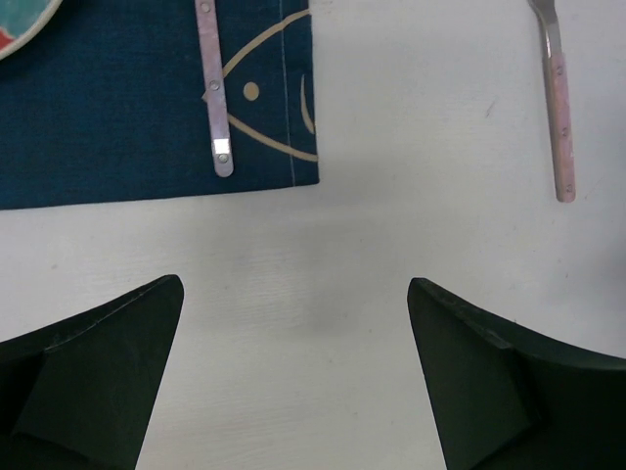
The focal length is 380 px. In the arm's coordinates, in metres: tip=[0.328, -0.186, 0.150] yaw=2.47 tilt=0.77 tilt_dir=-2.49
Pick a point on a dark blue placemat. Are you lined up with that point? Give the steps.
Dark blue placemat: at (105, 121)
Going straight down, the gripper lands at: (260, 239)
Offset right in the image: about -0.097 m
Offset up in the image: about 0.077 m
Image right, in the arm's axes = (cos(yaw), sin(yaw)) = (cos(2.47), sin(2.47)) = (-0.783, 0.622)
Image up, in the arm's axes = (-sin(yaw), cos(yaw)) = (-0.622, -0.783)
Move = offset right * image right + offset up * image up = -0.097 * (-0.783, 0.622) + 0.077 * (-0.622, -0.783) = (0.028, -0.121) m
Target = tip + move = (0.328, -0.186) + (0.028, -0.121) = (0.356, -0.307) m
Length of the move = sqrt(0.028^2 + (-0.121)^2) = 0.124 m
Lined up (within 0.02 m)? 0.124 >= 0.02, so no
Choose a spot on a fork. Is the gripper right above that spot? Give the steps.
Fork: at (558, 93)
Going straight down, the gripper lands at: (260, 239)
Offset right in the image: about 0.229 m
Offset up in the image: about 0.112 m
Image right, in the arm's axes = (cos(yaw), sin(yaw)) = (cos(2.47), sin(2.47)) = (-0.783, 0.622)
Image up, in the arm's axes = (-sin(yaw), cos(yaw)) = (-0.622, -0.783)
Move = offset right * image right + offset up * image up = 0.229 * (-0.783, 0.622) + 0.112 * (-0.622, -0.783) = (-0.249, 0.055) m
Target = tip + move = (0.328, -0.186) + (-0.249, 0.055) = (0.079, -0.131) m
Length of the move = sqrt((-0.249)^2 + 0.055^2) = 0.255 m
Lined up (within 0.02 m)? 0.255 >= 0.02, so no
